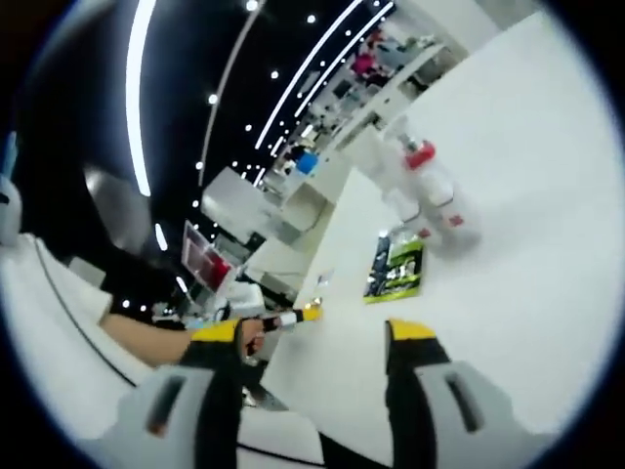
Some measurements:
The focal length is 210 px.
How far away does the point at column 370, row 72 sit from the point where this was shot?
A) 10.4 ft B) 5.3 ft C) 20.4 ft D) 2.7 ft

A) 10.4 ft

Need depth of the point at column 290, row 222 from the camera.
A) 12.7 ft B) 7.6 ft C) 21.1 ft D) 35.2 ft

A) 12.7 ft

Assess if the point at column 410, row 191 is at a larger distance from the camera than the point at column 373, row 278.
A) Yes B) No

B) No

Report the depth value at the point at column 387, row 74.
A) 4.7 ft B) 9.5 ft

B) 9.5 ft

how far away is the point at column 277, row 271 from the camera in this shot
A) 6.8 ft B) 12.8 ft

A) 6.8 ft

